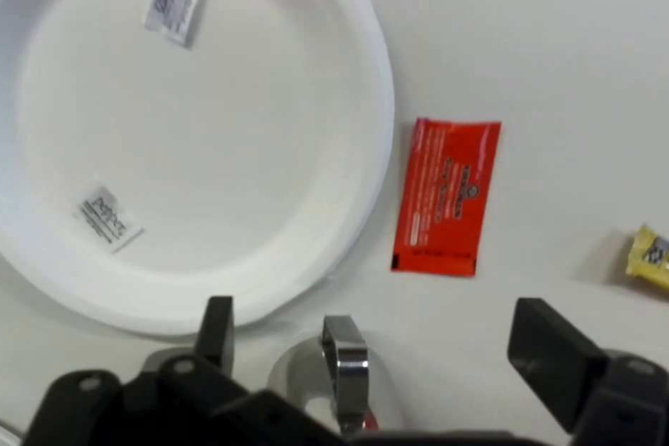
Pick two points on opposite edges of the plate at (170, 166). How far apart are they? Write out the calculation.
Physical size ≈ 15.7 cm
Opposite edges: (164, 35), (164, 333)
Size in pixels = 333 - 35 = 298 px
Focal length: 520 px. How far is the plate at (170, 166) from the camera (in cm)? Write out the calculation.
Depth = focal length · physical size / size in pixels = 520 · 15.7 / 298 = 27.4 cm
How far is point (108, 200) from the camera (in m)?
0.287
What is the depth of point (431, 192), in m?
0.288
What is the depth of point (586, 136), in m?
0.281
